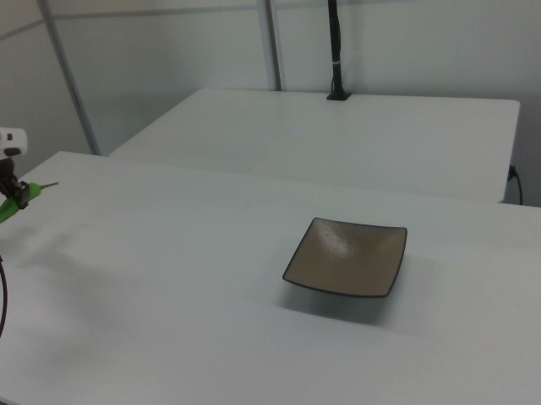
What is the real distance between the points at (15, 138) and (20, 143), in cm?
1.7
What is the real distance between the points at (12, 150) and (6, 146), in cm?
1.5
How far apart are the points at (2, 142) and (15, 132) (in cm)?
4.0
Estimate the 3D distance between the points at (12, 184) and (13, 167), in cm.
3.9
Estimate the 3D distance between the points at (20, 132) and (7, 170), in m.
0.092
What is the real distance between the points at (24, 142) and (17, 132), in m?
0.031
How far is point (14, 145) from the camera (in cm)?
111.5
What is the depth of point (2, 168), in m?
1.148
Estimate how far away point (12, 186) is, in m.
1.191
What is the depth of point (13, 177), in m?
1.185
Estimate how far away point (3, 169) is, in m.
1.152
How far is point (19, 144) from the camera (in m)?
1.121
